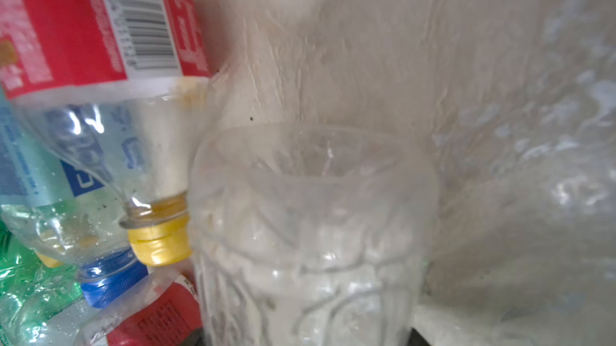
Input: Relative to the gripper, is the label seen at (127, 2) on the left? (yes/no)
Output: Yes.
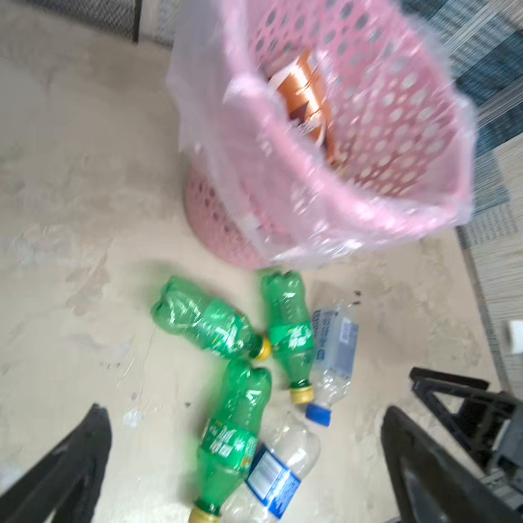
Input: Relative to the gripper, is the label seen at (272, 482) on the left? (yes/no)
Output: No.
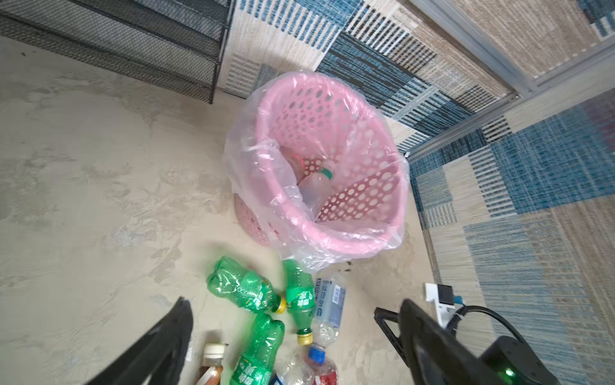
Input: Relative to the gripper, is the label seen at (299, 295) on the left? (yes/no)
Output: No.
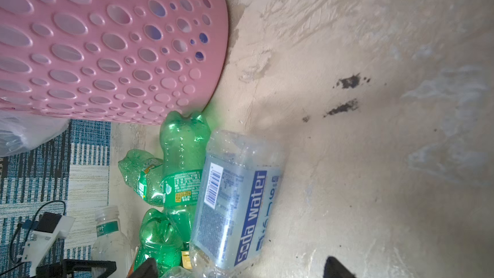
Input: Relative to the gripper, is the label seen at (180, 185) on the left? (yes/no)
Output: Yes.
